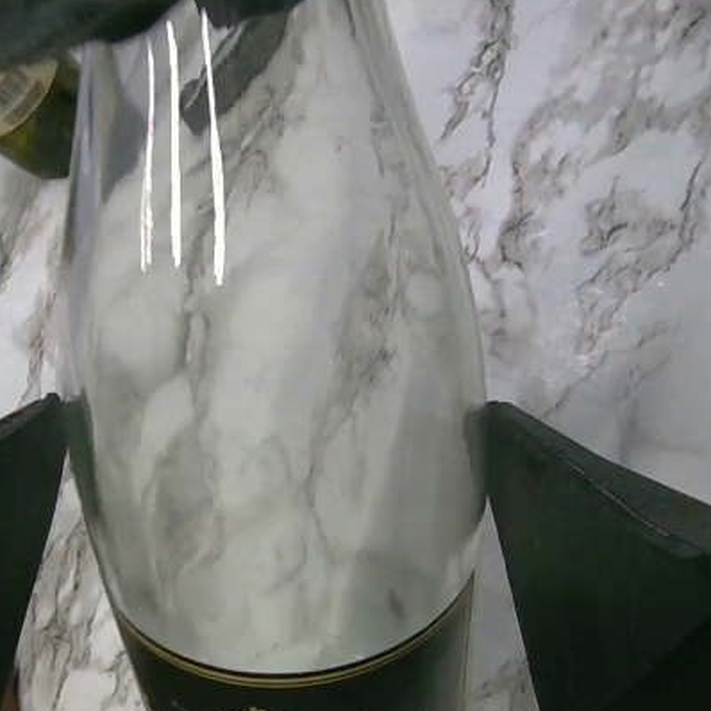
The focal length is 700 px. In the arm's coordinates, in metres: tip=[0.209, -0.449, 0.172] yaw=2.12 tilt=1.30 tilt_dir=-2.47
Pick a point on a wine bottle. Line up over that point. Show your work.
Wine bottle: at (276, 379)
Going straight down, the gripper lands at: (451, 514)
Gap right in the image ≈ 0.022 m, after correcting for the viewing angle (in raw pixels, the point is left of the landing spot)
Gap up in the image ≈ -0.008 m, after correcting for the viewing angle (in raw pixels, the point is above the landing spot)
Image right, in the arm's axes = (cos(yaw), sin(yaw)) = (cos(2.12), sin(2.12)) = (-0.522, 0.853)
Image up, in the arm's axes = (-sin(yaw), cos(yaw)) = (-0.853, -0.522)
Move = gap right × image right + gap up × image up = 0.022 × (-0.522, 0.853) + (-0.008) × (-0.853, -0.522) = (-0.005, 0.023) m
Target = tip + move = (0.209, -0.449) + (-0.005, 0.023) = (0.204, -0.426) m
Length of the move = √((-0.005)² + 0.023²) = 0.024 m
Already lined up (within 0.02 m)? 0.024 ≥ 0.02, so no
